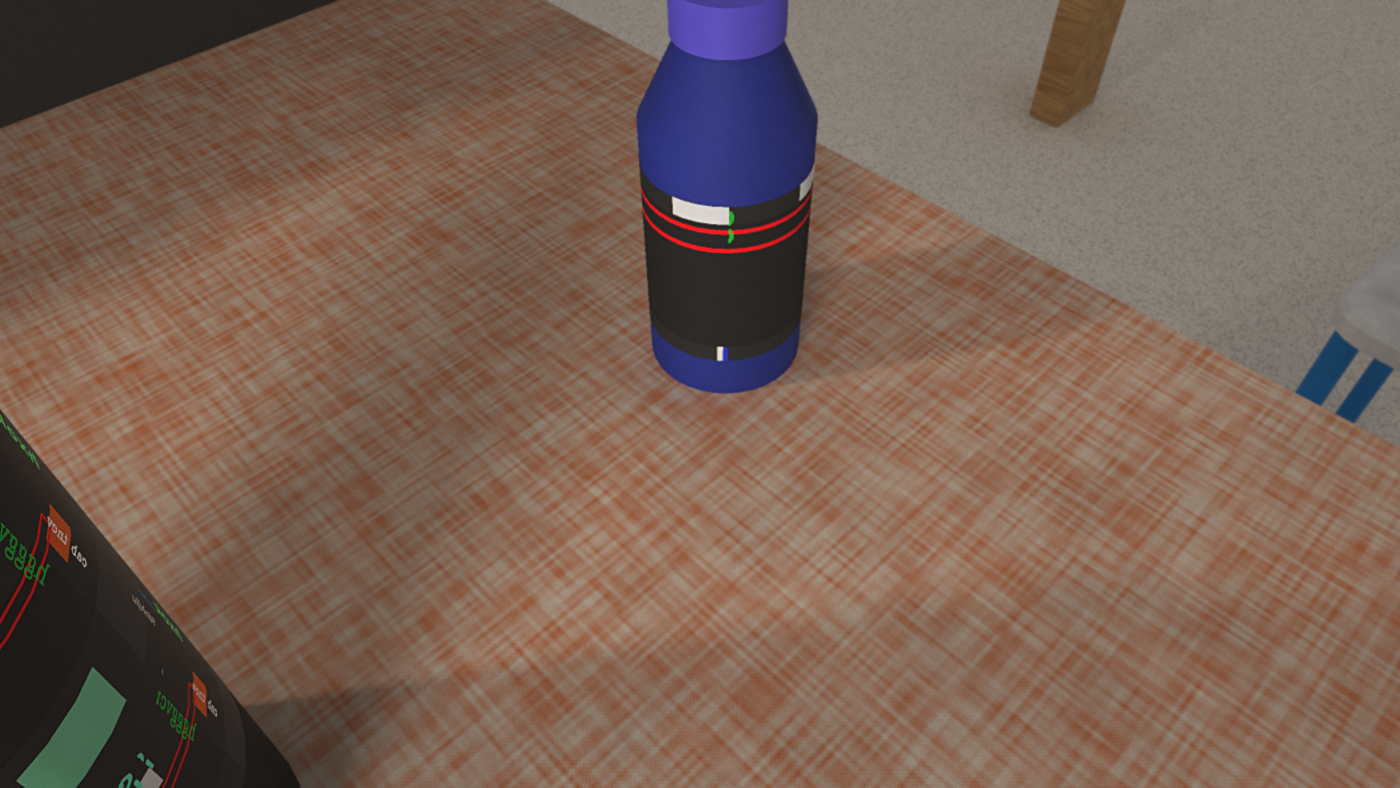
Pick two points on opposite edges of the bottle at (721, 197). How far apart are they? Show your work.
True size ≈ 4.7 cm
Endpoints: (641, 197), (811, 197)
Apparent size = 811 − 641 = 170 px
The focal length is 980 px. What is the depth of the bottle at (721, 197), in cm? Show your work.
Depth = focal length × true size / apparent size = 980 × 4.7 / 170 = 27.1 cm
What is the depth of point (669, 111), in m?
0.249
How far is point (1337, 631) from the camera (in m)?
0.252
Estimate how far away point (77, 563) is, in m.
0.143
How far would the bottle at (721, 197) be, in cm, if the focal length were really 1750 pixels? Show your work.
Depth = focal length × true size / apparent size = 1750 × 4.7 / 170 = 48.4 cm
